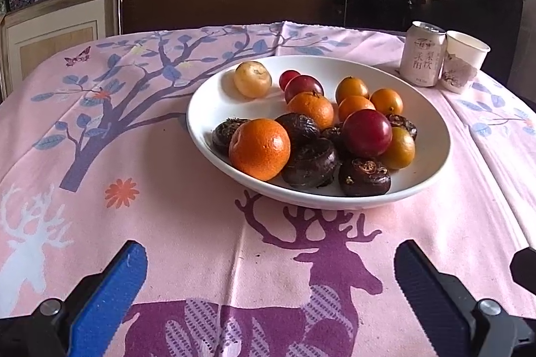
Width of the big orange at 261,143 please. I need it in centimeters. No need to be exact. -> 4 centimeters
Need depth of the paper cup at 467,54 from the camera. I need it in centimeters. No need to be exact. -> 35 centimeters
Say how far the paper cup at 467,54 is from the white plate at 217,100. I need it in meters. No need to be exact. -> 0.35 meters
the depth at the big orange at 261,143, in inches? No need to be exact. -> 8 inches
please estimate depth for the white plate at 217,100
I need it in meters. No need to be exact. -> 0.31 meters
